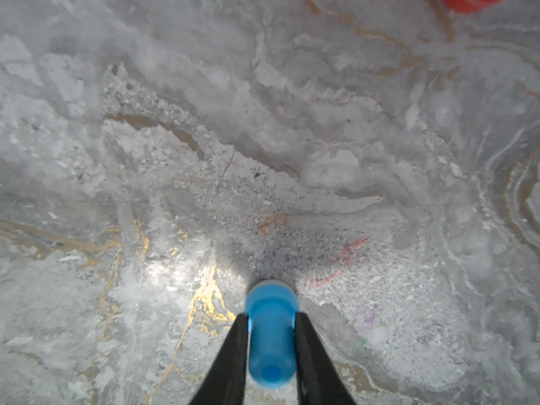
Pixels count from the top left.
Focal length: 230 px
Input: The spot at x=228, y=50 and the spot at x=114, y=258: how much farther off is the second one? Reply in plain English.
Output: I'd say 2.5 centimetres.
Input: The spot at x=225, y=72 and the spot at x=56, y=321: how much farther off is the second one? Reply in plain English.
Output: I'd say 3.2 centimetres.
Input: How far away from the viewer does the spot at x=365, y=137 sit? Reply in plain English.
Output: The depth is 9.3 centimetres.
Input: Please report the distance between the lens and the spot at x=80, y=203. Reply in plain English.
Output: About 9.9 centimetres.
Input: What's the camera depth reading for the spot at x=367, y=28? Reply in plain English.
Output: Its depth is about 8.1 centimetres.
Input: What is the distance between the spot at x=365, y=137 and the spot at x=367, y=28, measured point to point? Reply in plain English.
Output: 3.6 centimetres or so.
